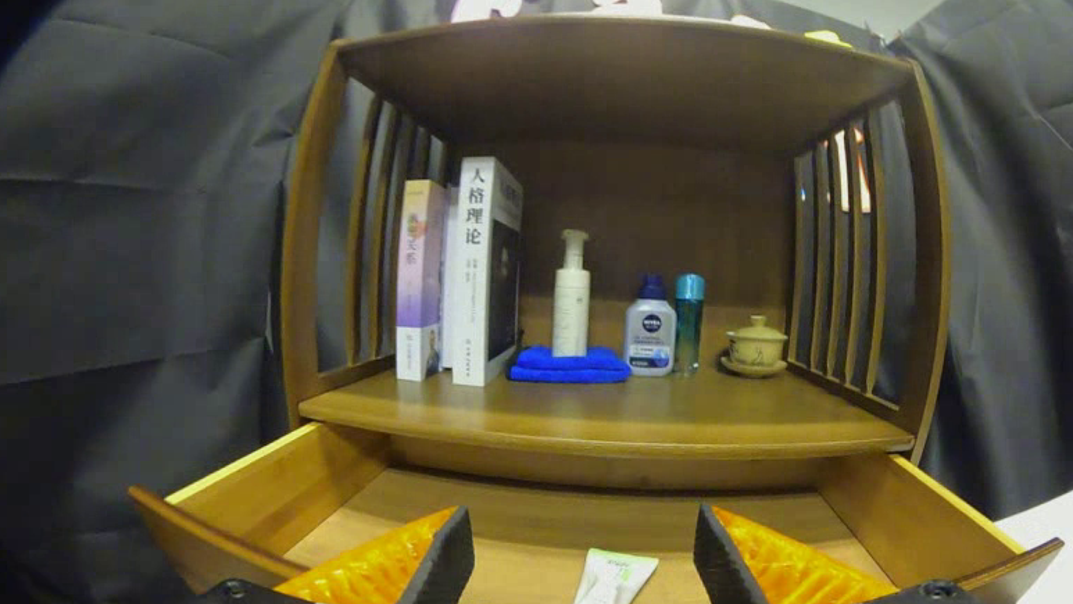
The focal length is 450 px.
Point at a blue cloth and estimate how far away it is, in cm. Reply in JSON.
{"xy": [600, 367], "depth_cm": 50.7}
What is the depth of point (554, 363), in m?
0.499
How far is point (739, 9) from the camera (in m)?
1.087
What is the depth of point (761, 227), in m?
0.649
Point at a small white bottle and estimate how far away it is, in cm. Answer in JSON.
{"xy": [568, 277], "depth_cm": 55.5}
